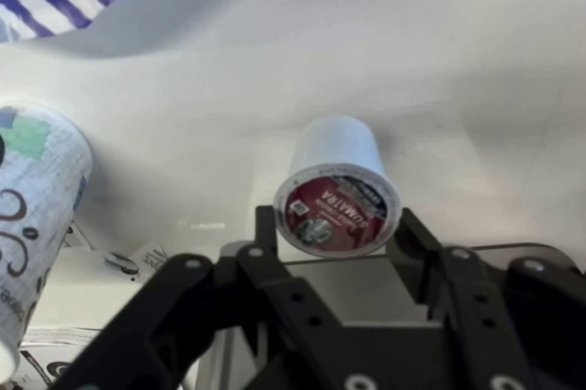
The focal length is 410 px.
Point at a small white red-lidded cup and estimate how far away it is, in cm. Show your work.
Position in the image: (336, 201)
Edge pixels: (290, 169), (400, 214)
Span in the image = √((400 − 290)² + (214 − 169)²) = 119 px
Physical span ≈ 4.4 cm
Depth = focal length × physical span / span in the image = 410 × 4.4 / 119 = 15.2 cm
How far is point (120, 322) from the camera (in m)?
0.093
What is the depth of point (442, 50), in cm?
17.8
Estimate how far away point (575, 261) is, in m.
0.262
